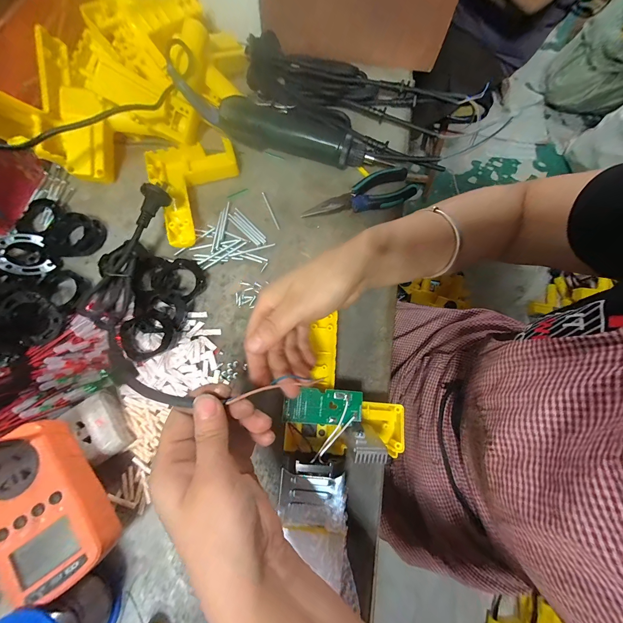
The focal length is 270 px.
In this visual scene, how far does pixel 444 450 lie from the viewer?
1.186ft

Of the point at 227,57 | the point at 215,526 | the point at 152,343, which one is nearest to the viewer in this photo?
the point at 215,526

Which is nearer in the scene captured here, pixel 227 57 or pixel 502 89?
pixel 227 57

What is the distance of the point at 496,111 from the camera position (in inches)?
61.75

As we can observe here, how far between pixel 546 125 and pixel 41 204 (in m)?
2.349

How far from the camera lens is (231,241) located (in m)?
0.353

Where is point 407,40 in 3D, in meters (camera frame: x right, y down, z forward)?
(0.151, -0.426, 0.425)

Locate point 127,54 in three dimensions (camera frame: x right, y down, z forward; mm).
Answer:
(-247, -345, 364)

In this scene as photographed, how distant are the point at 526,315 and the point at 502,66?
2.997 feet

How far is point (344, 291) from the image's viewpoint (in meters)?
0.206

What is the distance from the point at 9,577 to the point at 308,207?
443 mm

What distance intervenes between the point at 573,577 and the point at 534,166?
193.4 cm

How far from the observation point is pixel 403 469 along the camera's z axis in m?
0.421

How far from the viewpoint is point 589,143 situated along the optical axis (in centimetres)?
121.9

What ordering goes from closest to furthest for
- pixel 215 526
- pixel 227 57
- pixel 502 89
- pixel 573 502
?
pixel 215 526
pixel 573 502
pixel 227 57
pixel 502 89

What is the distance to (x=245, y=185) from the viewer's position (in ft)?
1.273

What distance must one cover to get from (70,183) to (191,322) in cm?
27.9

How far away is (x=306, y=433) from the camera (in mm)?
287

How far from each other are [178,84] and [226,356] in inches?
14.02

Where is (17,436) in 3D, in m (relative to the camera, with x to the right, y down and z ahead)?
(-0.243, 0.103, 0.223)

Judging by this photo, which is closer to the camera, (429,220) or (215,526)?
(215,526)

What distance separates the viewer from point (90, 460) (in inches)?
10.06

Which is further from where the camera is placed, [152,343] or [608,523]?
[152,343]
